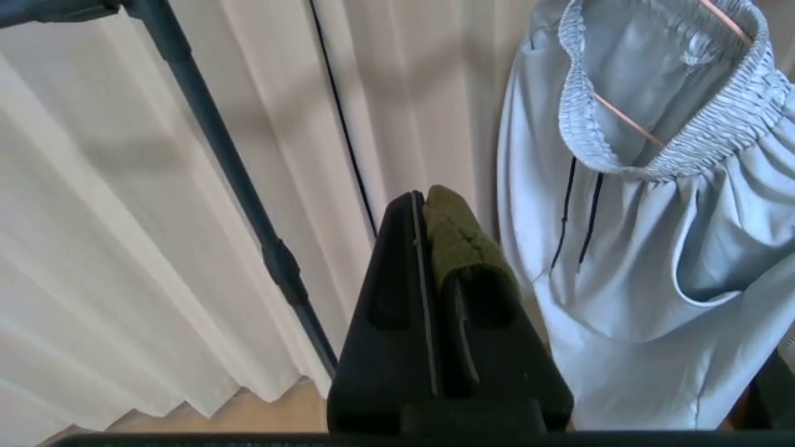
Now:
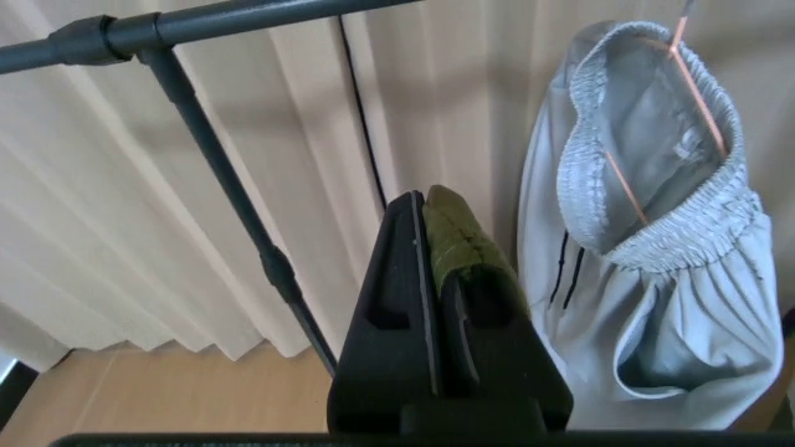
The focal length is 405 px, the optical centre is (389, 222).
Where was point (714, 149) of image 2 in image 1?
[728, 43]
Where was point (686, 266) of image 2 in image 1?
[733, 151]
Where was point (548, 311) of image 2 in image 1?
[555, 280]
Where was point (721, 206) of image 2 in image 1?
[761, 79]
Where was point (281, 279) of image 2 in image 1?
[285, 275]
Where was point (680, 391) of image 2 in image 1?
[737, 293]
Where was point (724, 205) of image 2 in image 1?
[764, 78]
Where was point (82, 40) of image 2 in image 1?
out of view
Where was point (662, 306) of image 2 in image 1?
[707, 209]
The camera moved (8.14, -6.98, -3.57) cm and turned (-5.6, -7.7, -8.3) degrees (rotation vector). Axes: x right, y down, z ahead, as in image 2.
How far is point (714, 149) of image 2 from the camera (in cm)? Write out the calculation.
In image 1: (728, 43)
Lens distortion: small
With the camera's turn undone = (728, 43) rotated by (5.6, 7.7, 8.3) degrees = (886, 29)
Shift in x = 886 - 714 = 172 px
Pixels from centre = 886 - 389 = 497 px
Depth = (focal length · move right - pixels from centre · move ahead) / shift = (405 · 8.14 - 497 · (-3.57)) / 172 = (3296.7 - (-1774.29)) / 172 = 5070.99 / 172 = 29.5 cm
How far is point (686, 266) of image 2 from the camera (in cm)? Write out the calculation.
In image 1: (733, 151)
Lens distortion: small
With the camera's turn undone = (733, 151) rotated by (5.6, 7.7, 8.3) degrees = (858, 160)
Shift in x = 858 - 686 = 172 px
Pixels from centre = 858 - 389 = 469 px
Depth = (focal length · move right - pixels from centre · move ahead) / shift = (405 · 8.14 - 469 · (-3.57)) / 172 = (3296.7 - (-1674.33)) / 172 = 4971.03 / 172 = 28.9 cm
